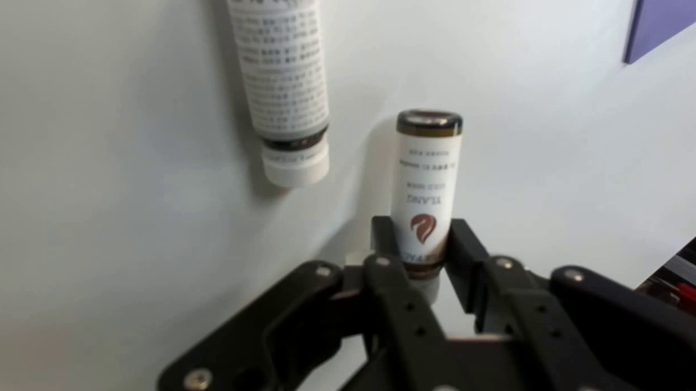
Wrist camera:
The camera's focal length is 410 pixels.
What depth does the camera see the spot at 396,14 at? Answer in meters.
0.143 meters or so.
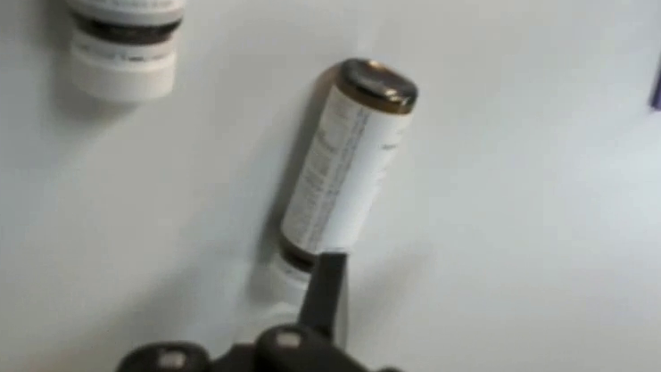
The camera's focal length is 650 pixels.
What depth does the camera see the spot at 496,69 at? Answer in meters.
0.215 meters or so.
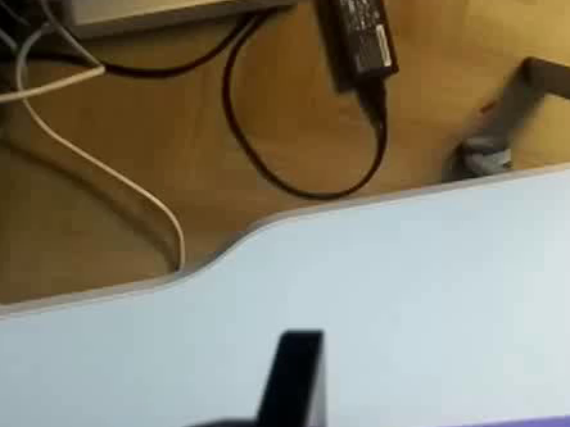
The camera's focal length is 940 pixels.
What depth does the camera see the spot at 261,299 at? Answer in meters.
0.613 meters or so.
